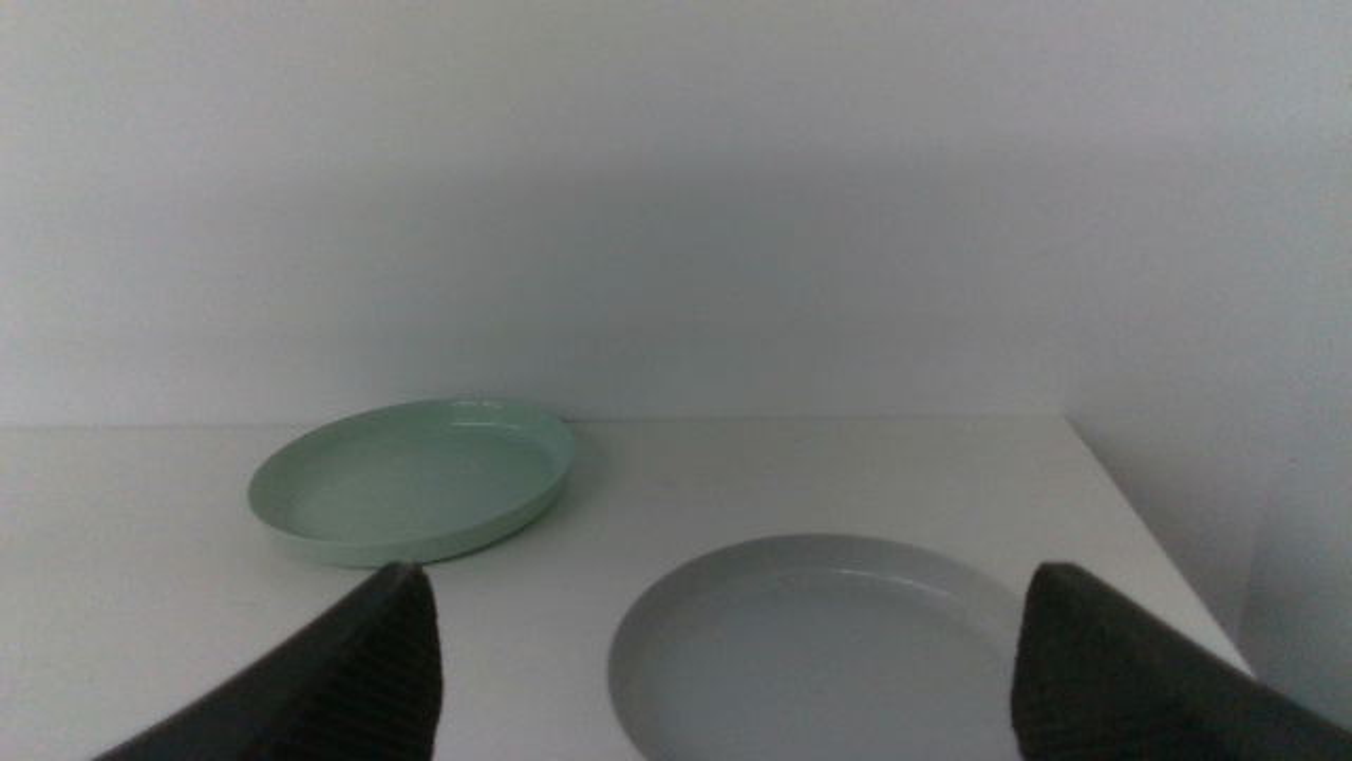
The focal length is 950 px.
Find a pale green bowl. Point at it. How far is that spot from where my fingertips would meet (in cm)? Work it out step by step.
Where the fingertips would meet: pixel (729, 633), depth ~ 11.9 cm
Pale green bowl: pixel (410, 483), depth ~ 57.3 cm
Ahead = object depth - fingertip depth = 57.3 - 11.9 = 45.4 cm
Right of the fingertips ~ -16.6 cm
Down from the fingertips ~ 3.1 cm
Straight-line distance = sqrt(ahead**2 + right**2 + down**2) = sqrt(45.4**2 + (-16.6)**2 + 3.1**2) = 48.4 cm
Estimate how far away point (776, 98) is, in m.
0.583
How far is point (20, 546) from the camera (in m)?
0.517
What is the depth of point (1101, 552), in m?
0.493
